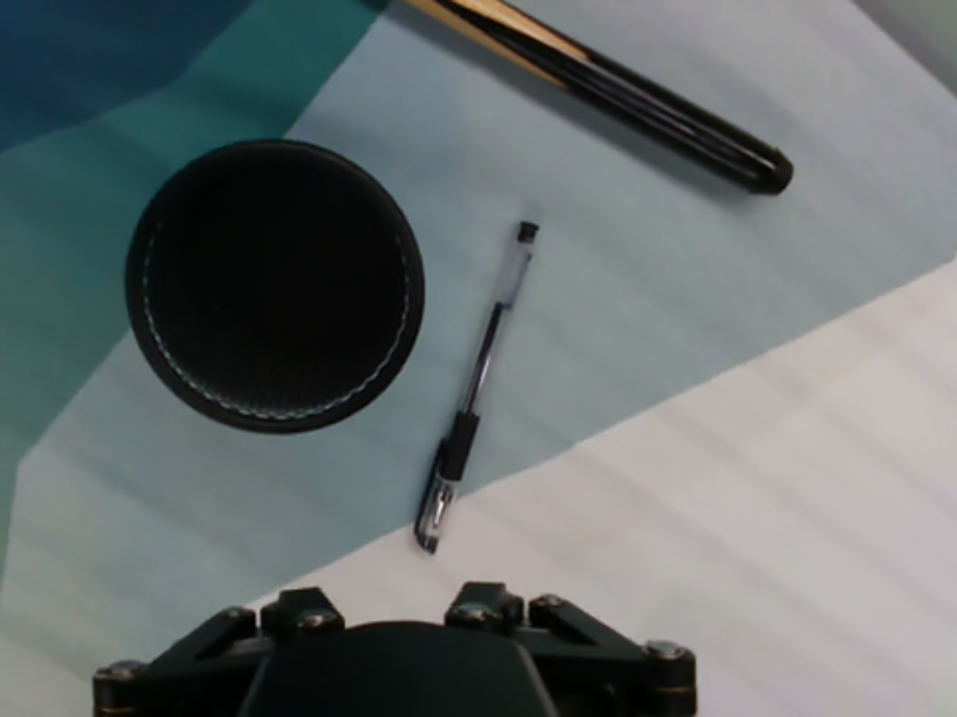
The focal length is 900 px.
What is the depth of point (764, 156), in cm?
35.6
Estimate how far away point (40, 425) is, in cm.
37.8
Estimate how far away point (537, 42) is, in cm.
33.9
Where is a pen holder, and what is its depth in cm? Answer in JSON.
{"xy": [276, 267], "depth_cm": 36.5}
